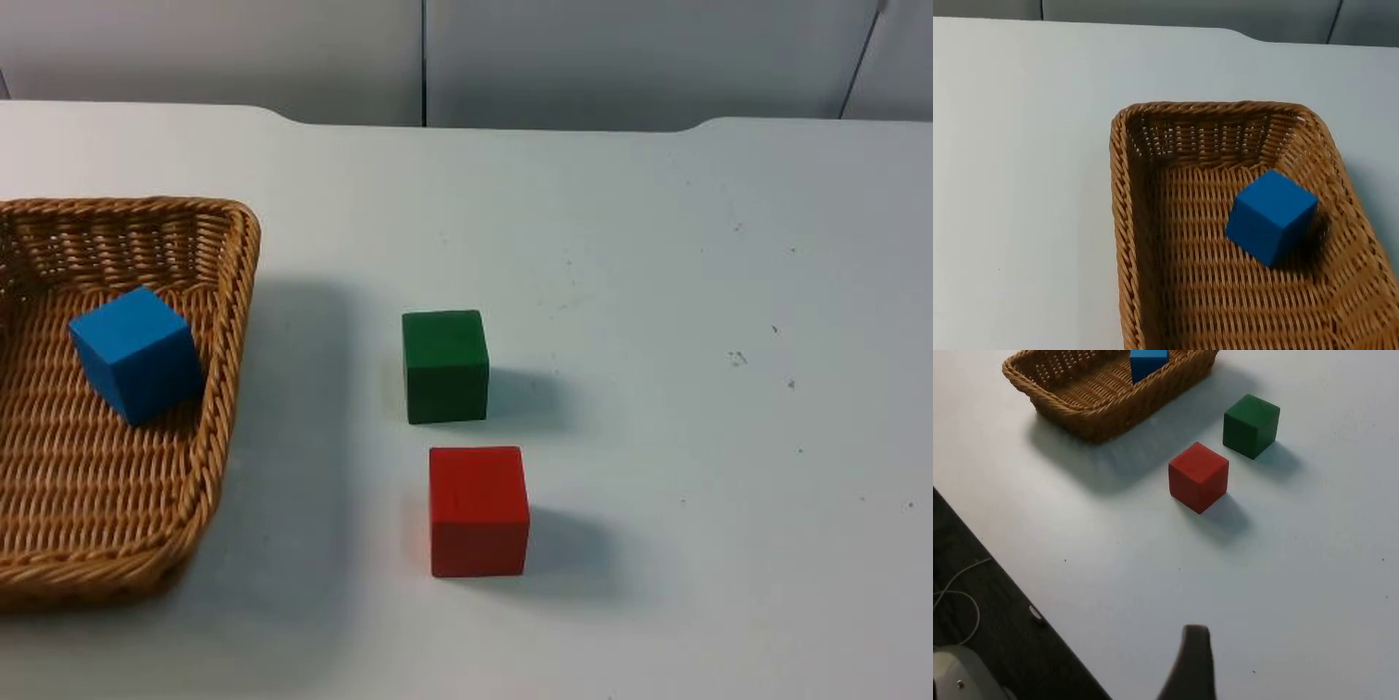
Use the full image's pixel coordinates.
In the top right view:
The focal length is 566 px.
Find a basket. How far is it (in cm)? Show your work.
Pixel: (1124, 250)
Endpoints: (1117, 257), (1378, 242)
Apparent size = √((1378 − 1117)² + (257 − 242)²) = 261 px
Physical size ≈ 19.8 cm
Distance = focal length × physical size / apparent size = 566 × 19.8 / 261 = 42.9 cm
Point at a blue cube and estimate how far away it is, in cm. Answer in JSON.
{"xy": [1271, 215], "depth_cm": 45.2}
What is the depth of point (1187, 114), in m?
0.539
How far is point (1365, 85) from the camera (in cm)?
68.9
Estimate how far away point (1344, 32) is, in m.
0.807
